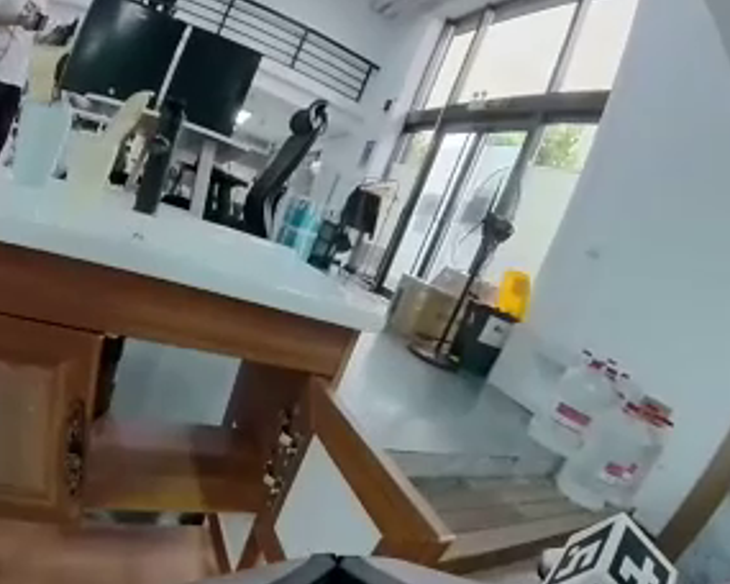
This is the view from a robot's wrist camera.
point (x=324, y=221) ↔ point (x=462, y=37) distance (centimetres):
345.0
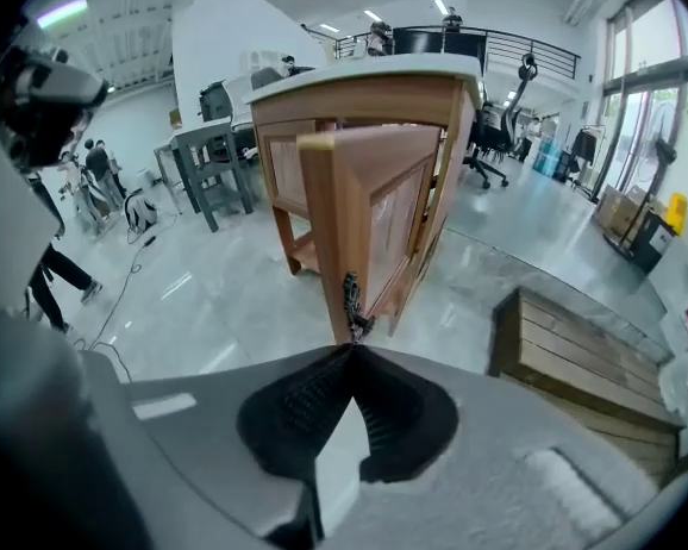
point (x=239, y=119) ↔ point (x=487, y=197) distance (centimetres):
236.6
